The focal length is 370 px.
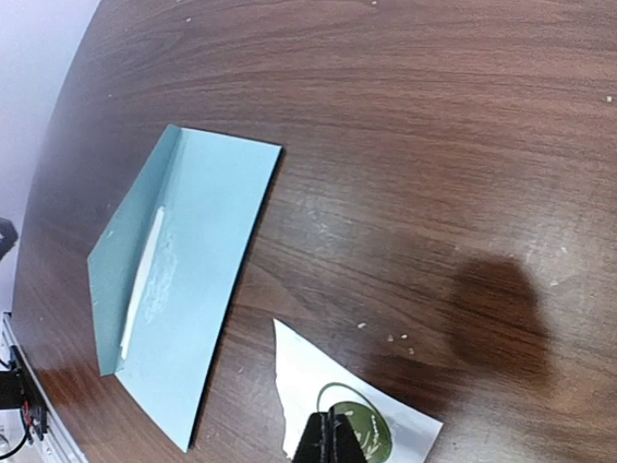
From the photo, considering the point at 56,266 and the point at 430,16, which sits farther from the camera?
the point at 56,266

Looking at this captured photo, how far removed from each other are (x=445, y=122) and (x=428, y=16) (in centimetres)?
7.1

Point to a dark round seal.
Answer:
(363,434)

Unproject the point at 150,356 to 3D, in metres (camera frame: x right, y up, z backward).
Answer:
(-0.121, -0.095, -0.256)

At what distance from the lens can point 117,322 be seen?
10.69 inches

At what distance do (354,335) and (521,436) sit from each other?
9.3 cm

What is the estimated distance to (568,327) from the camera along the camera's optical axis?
4.83 inches

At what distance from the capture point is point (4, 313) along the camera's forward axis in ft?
1.804

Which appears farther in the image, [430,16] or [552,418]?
[430,16]

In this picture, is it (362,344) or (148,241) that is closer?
(362,344)

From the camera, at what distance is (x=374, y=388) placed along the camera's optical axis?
16.5 centimetres

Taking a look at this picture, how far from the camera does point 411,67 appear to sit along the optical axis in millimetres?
180

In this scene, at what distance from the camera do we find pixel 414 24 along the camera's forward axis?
18.3cm

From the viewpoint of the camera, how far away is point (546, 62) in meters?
0.141

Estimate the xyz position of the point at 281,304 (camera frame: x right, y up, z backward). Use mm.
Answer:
(-15, -40, -201)

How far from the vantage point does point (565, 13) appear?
0.136m

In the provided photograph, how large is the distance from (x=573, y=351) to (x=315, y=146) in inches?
6.57
